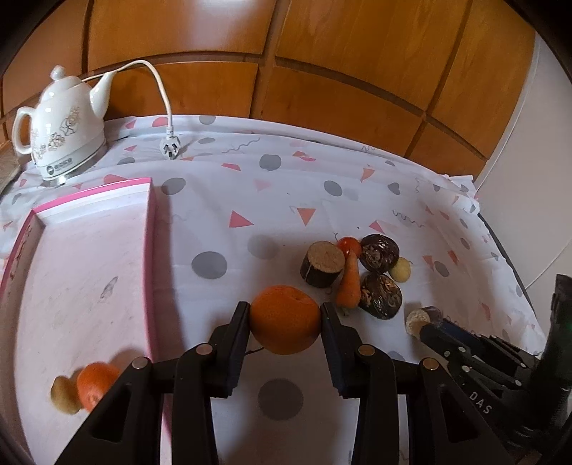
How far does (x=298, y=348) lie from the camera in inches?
4.21

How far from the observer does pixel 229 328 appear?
0.09 meters

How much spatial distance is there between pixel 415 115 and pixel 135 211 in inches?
22.35

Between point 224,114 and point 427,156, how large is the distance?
0.51 m

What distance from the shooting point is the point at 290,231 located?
0.760ft

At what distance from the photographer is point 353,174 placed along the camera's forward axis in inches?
12.87

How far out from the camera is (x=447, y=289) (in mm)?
236

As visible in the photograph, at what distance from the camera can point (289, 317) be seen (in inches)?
4.10

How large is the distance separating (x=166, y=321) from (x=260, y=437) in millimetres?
103

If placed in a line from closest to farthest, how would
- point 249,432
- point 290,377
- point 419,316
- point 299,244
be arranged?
point 249,432 → point 290,377 → point 419,316 → point 299,244

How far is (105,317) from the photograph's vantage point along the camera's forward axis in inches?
4.75

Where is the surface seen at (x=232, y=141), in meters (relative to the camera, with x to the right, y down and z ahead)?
(-0.088, -0.184, 0.335)

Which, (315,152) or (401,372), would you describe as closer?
(401,372)

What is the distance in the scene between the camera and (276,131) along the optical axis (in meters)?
0.38

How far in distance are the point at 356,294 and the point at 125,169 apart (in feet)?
0.98

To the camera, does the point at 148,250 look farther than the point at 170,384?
Yes

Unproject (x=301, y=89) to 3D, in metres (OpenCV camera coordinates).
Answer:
(0.032, -0.299, 0.333)

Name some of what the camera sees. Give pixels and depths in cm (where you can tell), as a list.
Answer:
- yellowish fruit [64,395]
- pink tray [147,249]: 14.6 cm
- white patterned kettle [63,125]
